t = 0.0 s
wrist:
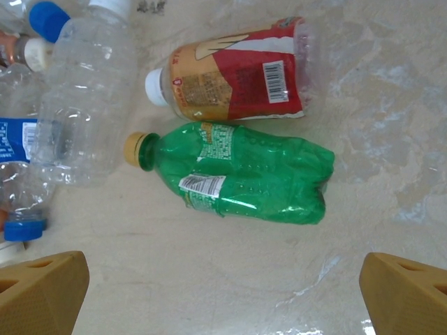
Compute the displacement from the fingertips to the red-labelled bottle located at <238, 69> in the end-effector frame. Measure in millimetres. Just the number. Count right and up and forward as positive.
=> [8, 50, 106]
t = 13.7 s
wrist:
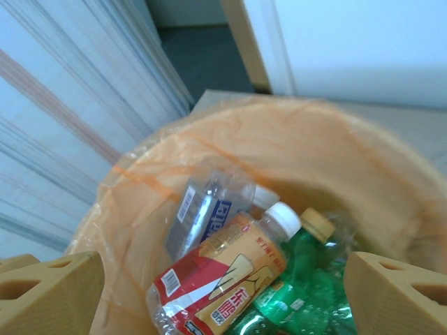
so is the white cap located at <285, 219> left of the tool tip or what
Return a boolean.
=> false
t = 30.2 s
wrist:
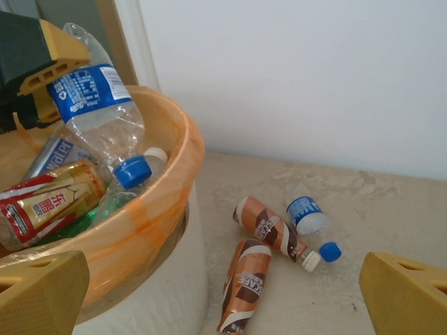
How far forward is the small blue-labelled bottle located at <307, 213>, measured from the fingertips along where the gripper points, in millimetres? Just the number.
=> 322
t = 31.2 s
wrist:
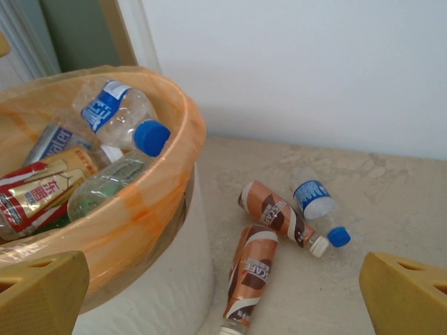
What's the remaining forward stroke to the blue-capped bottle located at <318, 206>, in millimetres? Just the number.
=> 309
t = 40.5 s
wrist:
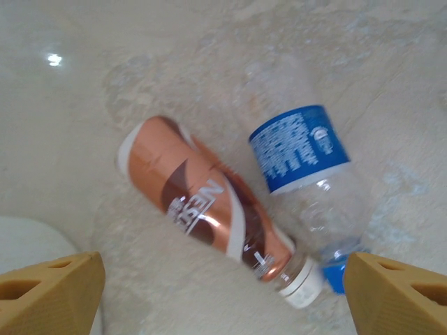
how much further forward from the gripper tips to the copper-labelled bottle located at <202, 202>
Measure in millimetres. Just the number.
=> 77
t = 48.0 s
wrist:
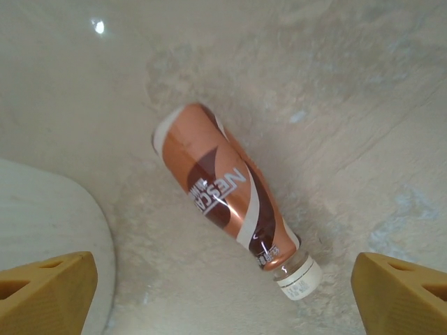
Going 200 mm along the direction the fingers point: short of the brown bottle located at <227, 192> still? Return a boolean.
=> false
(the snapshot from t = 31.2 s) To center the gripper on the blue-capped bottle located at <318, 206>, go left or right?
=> right
